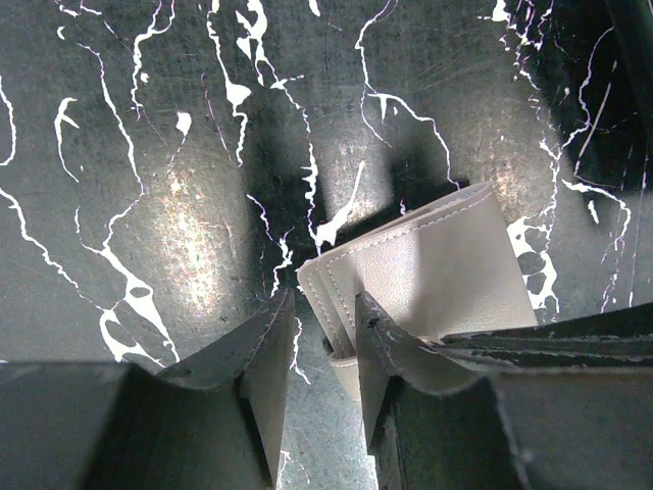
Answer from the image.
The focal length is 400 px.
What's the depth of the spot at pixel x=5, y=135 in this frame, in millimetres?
131 mm
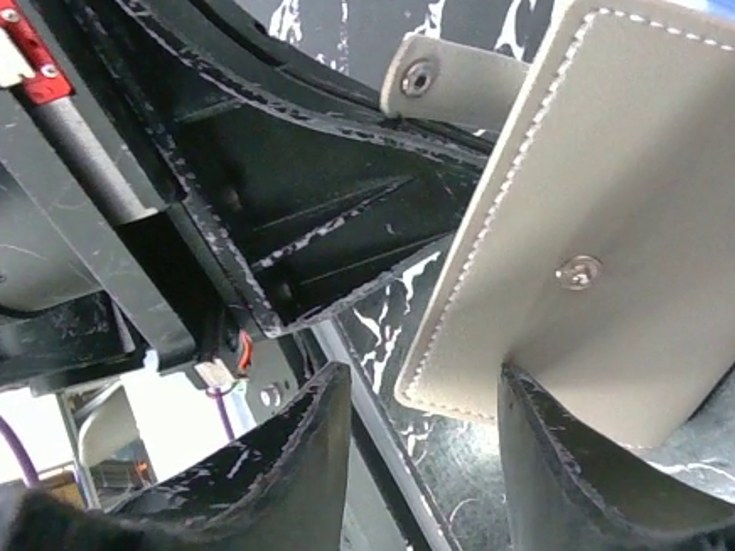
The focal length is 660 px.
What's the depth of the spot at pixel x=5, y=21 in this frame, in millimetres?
120 mm
